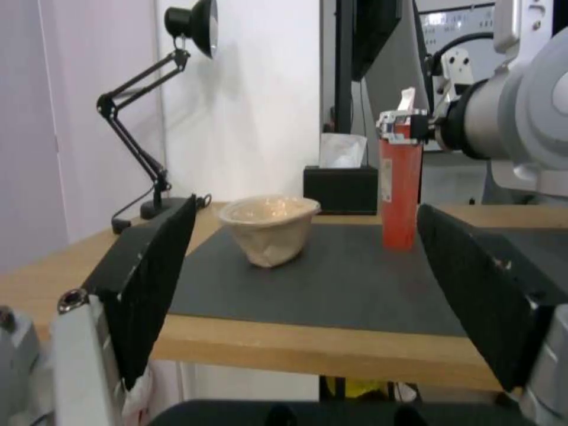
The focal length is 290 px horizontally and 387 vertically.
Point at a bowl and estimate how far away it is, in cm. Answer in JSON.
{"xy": [269, 225], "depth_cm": 42.3}
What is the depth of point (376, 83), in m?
1.956
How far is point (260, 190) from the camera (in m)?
0.967
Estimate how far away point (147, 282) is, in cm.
9.1
